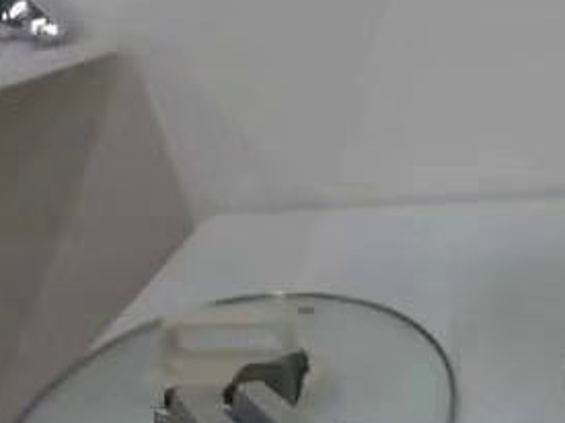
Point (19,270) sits 92.6 centimeters from the camera.
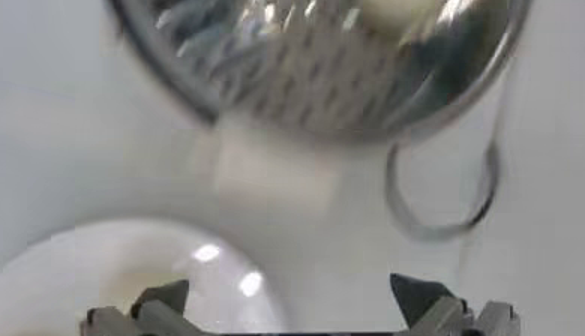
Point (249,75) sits 34.9 centimeters from the camera.
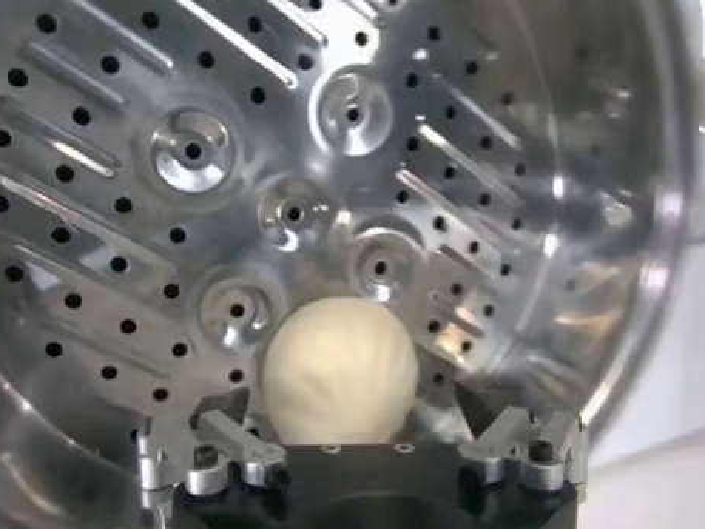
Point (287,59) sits 21.7 centimeters from the camera.
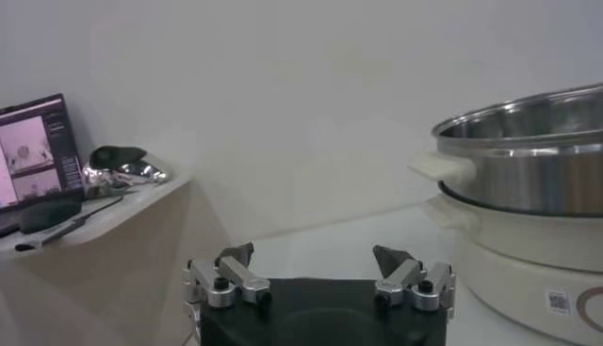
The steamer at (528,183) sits 28.0 centimeters from the camera.
